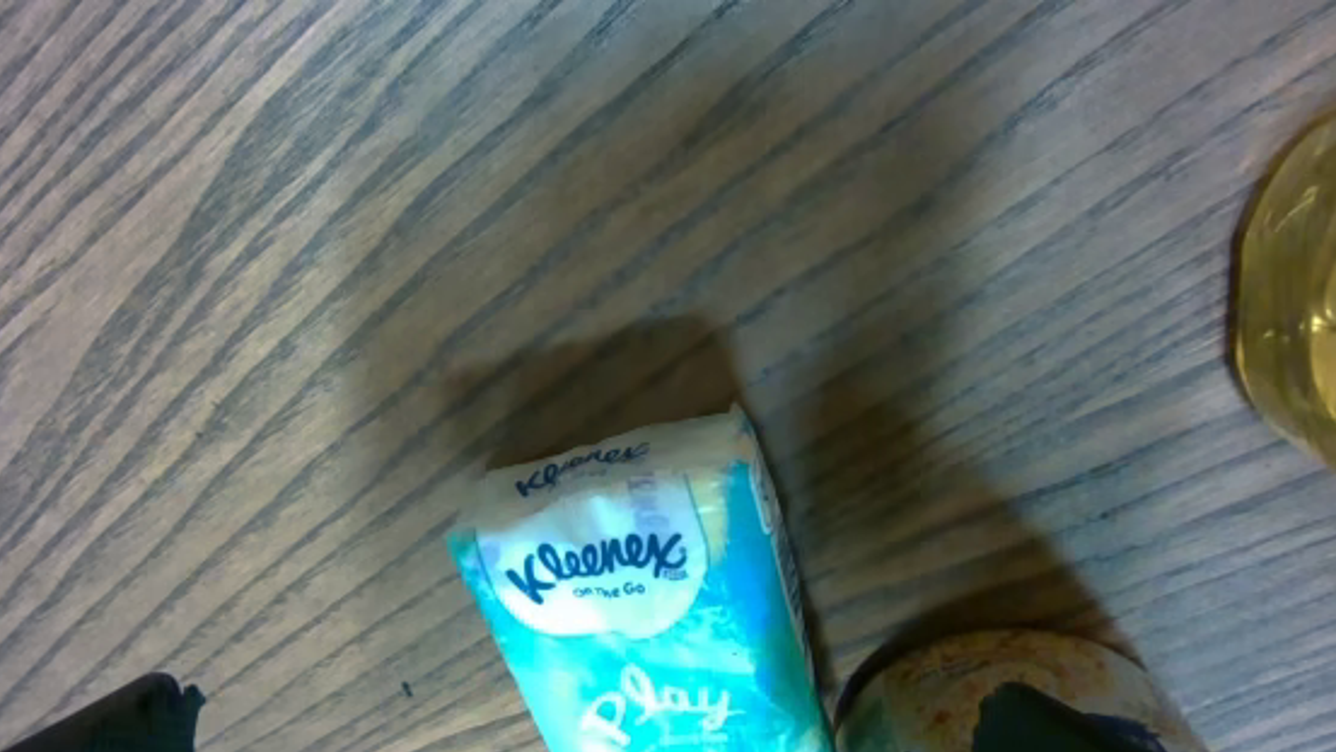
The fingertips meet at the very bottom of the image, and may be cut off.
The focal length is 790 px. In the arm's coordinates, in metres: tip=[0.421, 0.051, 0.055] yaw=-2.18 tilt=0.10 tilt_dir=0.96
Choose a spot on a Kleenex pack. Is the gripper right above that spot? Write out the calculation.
Kleenex pack: pixel (619, 547)
Spot straight below the gripper: (626, 564)
Error right in the picture ≈ -0.001 m
Error up in the picture ≈ 0.003 m
Picture right, in the arm's axes = (cos(yaw), sin(yaw)) = (cos(-2.18), sin(-2.18)) = (-0.572, -0.820)
Picture up, in the arm's axes = (-sin(yaw), cos(yaw)) = (0.820, -0.572)
Move = error right × picture right + error up × picture up = -0.001 × (-0.572, -0.820) + 0.003 × (0.820, -0.572) = (0.003, -0.001) m
New position = tip + move = (0.421, 0.051) + (0.003, -0.001) = (0.424, 0.050) m
Distance to move = √(0.003² + (-0.001)²) = 0.003 m
Lined up (within 0.02 m)? 0.003 < 0.02, so yes
